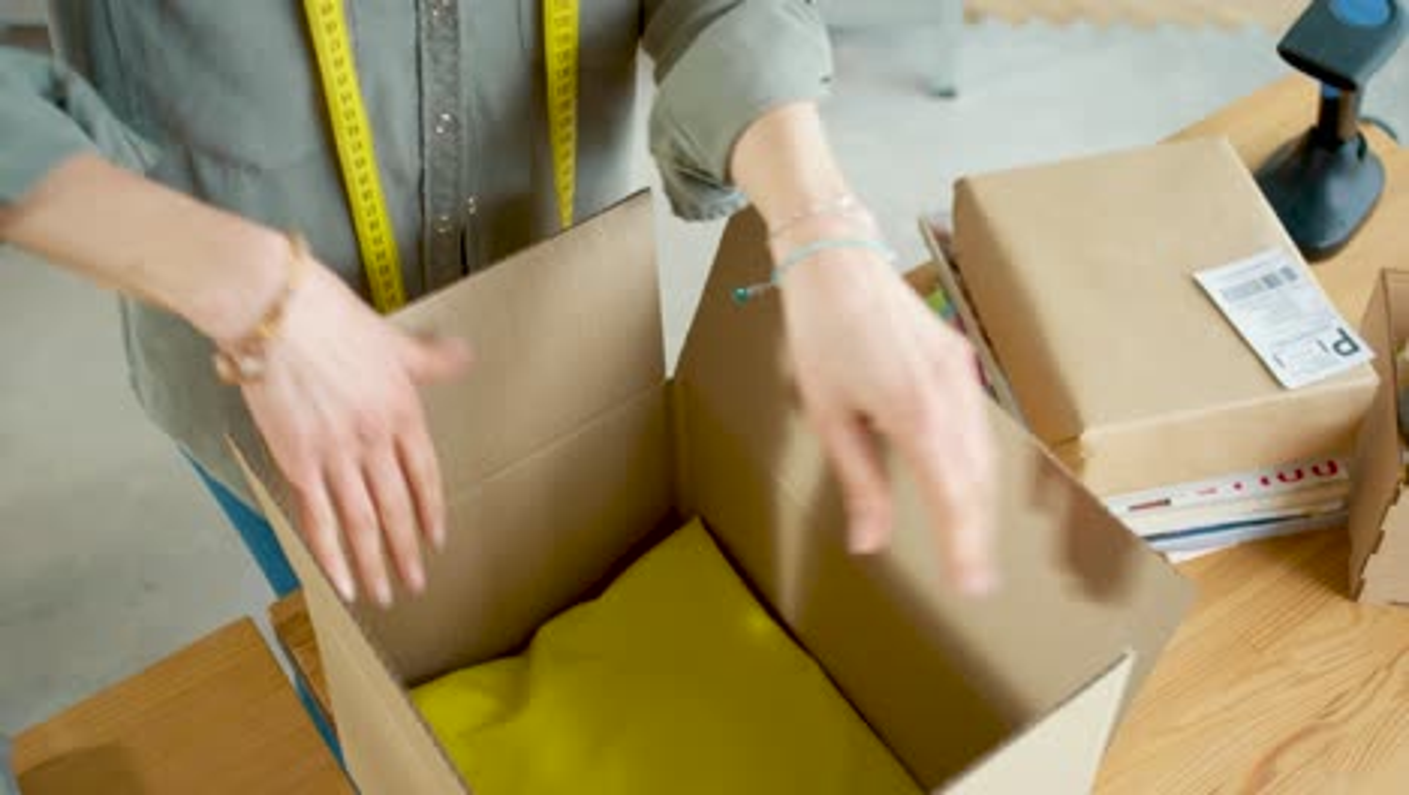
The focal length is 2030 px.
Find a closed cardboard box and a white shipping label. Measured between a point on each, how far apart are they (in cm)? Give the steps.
Closed cardboard box: at (1139, 317), depth: about 121.3 cm
White shipping label: at (1284, 317), depth: about 121.1 cm
Gap across the image: about 8.6 cm
Depth gap = 121.3 - 121.1 = 0.2 cm
Total distance = sqrt(gap across the image^2 + depth gap^2) = sqrt(8.6^2 + 0.2^2) = 8.6 cm
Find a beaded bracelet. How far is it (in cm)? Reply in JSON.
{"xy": [808, 254], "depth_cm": 98.6}
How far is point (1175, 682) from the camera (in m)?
1.170
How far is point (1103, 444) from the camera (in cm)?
116.0
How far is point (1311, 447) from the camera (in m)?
1.209
